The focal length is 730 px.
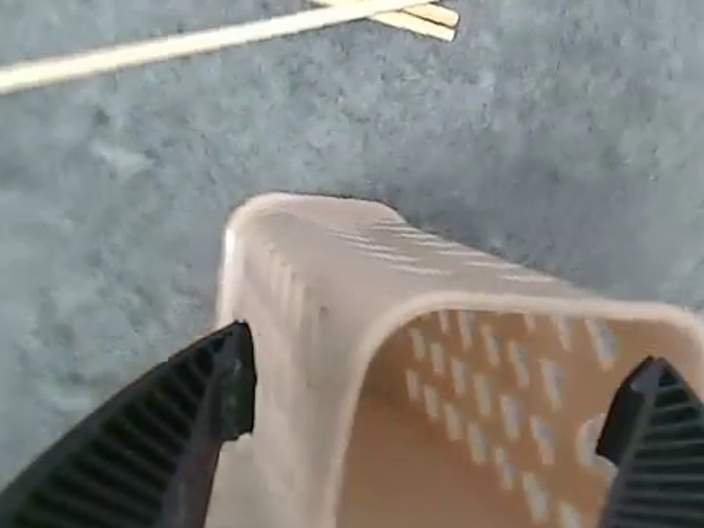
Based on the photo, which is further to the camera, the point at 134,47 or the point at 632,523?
the point at 134,47

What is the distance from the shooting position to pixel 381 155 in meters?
0.277

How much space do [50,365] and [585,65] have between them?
0.769 feet

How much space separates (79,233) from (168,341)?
0.167 ft

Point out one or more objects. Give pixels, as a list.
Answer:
- basket (314, 283)

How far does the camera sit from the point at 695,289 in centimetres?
32.3

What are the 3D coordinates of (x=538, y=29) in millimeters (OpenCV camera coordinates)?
(73, -91, 285)

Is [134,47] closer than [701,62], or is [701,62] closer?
[134,47]

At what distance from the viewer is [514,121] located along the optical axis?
11.40 inches

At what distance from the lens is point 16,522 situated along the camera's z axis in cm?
8.2

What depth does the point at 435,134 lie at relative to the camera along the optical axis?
282mm

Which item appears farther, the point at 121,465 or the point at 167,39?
the point at 167,39

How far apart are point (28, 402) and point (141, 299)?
54 millimetres

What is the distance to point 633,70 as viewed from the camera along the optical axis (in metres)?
0.299

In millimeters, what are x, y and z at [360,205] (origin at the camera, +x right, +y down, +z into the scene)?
(3, -22, 273)

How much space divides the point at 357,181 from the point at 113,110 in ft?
0.303

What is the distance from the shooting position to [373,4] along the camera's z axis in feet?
0.870

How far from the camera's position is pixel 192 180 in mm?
259
